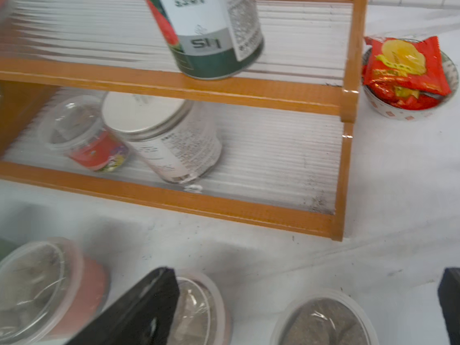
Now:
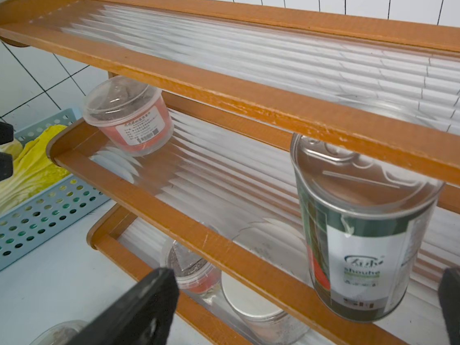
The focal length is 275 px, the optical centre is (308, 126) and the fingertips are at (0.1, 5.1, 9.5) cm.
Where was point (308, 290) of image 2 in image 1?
[176, 73]
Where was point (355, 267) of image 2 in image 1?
out of view
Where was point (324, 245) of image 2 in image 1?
out of view
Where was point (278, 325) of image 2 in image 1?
[178, 147]
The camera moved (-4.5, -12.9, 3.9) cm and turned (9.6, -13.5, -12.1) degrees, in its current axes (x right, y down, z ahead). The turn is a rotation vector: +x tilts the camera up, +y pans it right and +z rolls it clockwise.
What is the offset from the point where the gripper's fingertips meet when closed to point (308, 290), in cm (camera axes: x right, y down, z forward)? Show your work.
In image 1: (176, 73)
Lens distortion: small, but non-square pixels can throw off triangulation
Depth ≈ 20.5 cm
Right of the camera ≈ 0.0 cm
Down from the camera ≈ 11.4 cm
From the fingertips = (right, down, depth) - fingertips = (0.0, 11.4, 20.5) - (0.1, 5.1, 9.5) = (-0.1, 6.3, 11.0) cm
Would closing now pinch that exact spot? no
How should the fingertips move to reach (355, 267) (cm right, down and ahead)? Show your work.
In image 1: out of view, so can't triangulate
Depth ≈ 14.3 cm
Right of the camera ≈ 2.5 cm
Down from the camera ≈ 6.9 cm
From the fingertips = (right, down, depth) - fingertips = (2.5, 6.9, 14.3) - (0.1, 5.1, 9.5) = (2.4, 1.8, 4.8) cm
Would closing now pinch that exact spot? no
